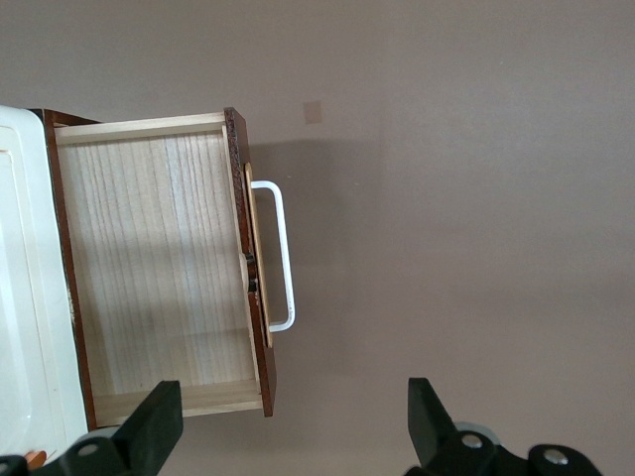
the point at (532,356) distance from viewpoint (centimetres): 57.8
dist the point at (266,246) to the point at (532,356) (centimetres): 43.2
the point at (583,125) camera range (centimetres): 51.4
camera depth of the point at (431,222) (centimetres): 54.5
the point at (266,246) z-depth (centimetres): 55.9
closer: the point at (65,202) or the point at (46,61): point at (65,202)
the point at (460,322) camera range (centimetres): 57.2
